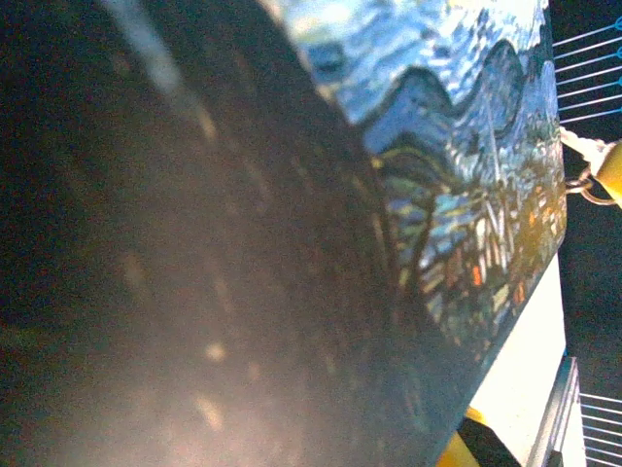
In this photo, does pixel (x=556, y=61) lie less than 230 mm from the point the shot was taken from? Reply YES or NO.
NO
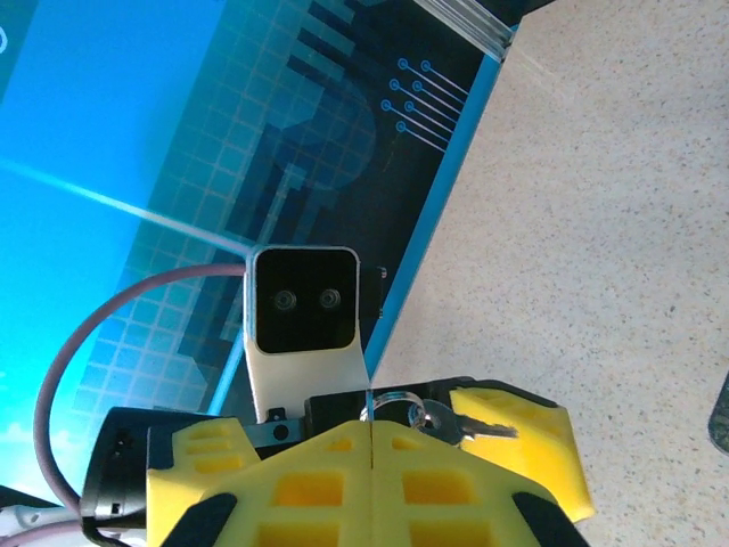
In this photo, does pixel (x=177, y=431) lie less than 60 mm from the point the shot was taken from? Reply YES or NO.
NO
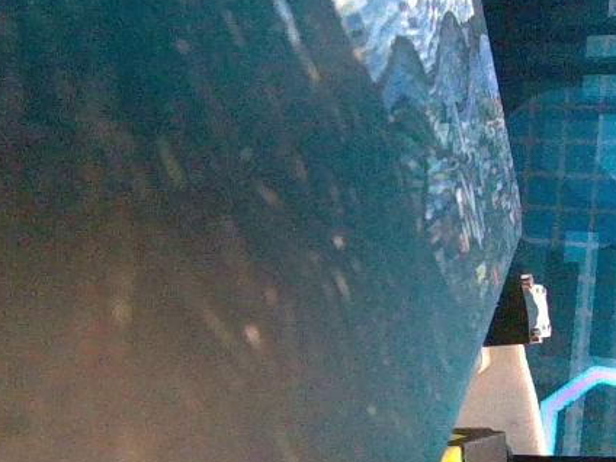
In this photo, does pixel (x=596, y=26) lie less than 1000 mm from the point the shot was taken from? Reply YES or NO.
YES
